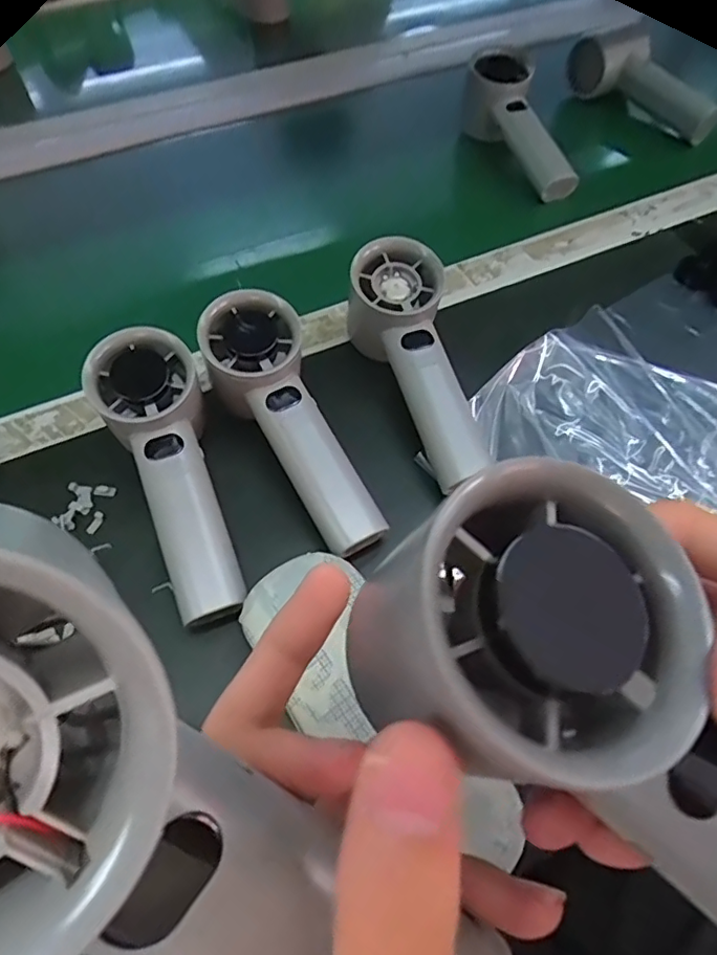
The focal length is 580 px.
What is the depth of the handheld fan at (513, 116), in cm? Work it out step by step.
Opposite edges: (482, 51), (545, 203)
Actual size ≈ 14.7 cm
Size in the image = sqrt((545 - 482)^2 + (203 - 51)^2) = 165 px
Depth = focal length * actual size / size in the image = 580 * 14.7 / 165 = 51.7 cm
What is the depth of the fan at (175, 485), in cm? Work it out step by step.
Opposite edges: (119, 330), (237, 608)
Actual size ≈ 16.0 cm
Size in the image = sqrt((237 - 119)^2 + (608 - 330)^2) = 302 px
Depth = focal length * actual size / size in the image = 580 * 16.0 / 302 = 30.7 cm
